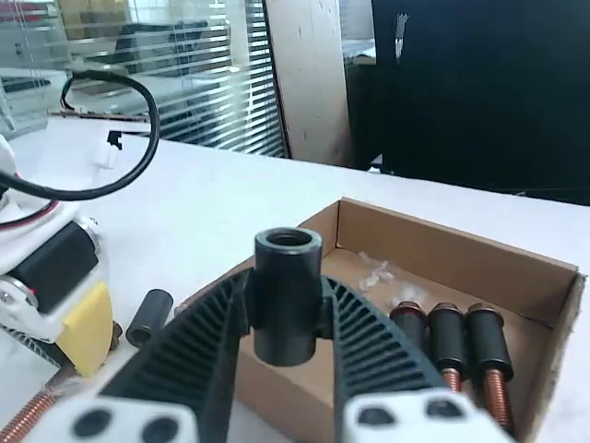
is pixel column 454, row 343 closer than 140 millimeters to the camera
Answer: No.
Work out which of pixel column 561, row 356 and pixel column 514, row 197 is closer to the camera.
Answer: pixel column 561, row 356
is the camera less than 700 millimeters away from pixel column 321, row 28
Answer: No.
